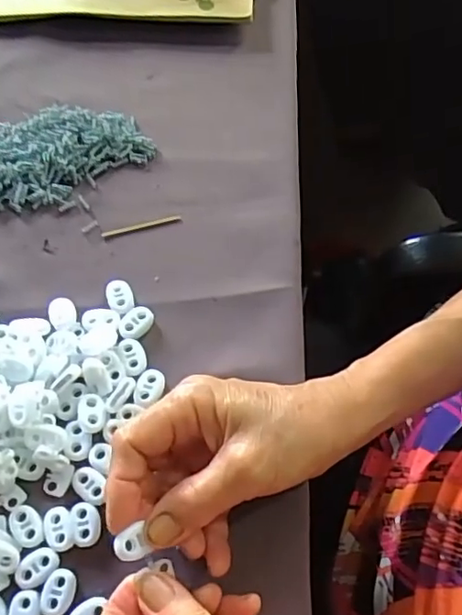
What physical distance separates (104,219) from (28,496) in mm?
179

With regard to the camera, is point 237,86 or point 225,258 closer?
point 225,258

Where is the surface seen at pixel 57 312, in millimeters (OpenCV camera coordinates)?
(-101, 5, 352)

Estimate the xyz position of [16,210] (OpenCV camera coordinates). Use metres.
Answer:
(-0.137, -0.060, 0.398)

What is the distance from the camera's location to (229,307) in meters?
0.359

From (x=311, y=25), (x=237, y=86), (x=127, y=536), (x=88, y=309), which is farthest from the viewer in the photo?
(x=311, y=25)

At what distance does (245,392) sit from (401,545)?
12.4 centimetres

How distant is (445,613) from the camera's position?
0.815 ft

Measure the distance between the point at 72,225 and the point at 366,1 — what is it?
384 millimetres

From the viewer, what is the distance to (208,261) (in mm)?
377

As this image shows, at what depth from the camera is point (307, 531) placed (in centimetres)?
28.8

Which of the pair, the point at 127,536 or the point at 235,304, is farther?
the point at 235,304

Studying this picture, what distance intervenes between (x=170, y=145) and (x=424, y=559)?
1.009 feet

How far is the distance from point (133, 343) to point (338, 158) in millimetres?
536

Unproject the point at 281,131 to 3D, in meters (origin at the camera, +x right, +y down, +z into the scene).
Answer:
(0.037, -0.119, 0.423)

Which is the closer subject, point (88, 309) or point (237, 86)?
point (88, 309)

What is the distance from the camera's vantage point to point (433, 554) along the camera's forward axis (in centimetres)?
26.9

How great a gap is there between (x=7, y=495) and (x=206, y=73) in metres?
0.326

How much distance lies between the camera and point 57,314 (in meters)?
0.351

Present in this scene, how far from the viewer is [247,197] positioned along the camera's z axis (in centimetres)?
40.2

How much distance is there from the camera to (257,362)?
1.108 feet

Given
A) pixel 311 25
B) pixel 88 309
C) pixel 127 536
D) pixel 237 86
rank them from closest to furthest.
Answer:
pixel 127 536
pixel 88 309
pixel 237 86
pixel 311 25

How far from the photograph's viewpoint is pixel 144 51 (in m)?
0.468
